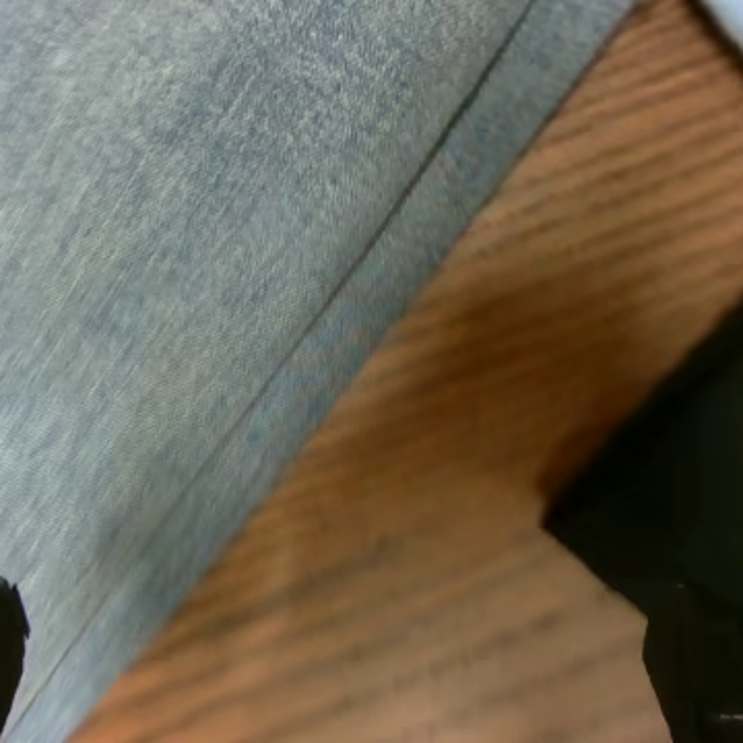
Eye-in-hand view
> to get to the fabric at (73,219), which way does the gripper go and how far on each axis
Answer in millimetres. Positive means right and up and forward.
(-53, 43, 62)
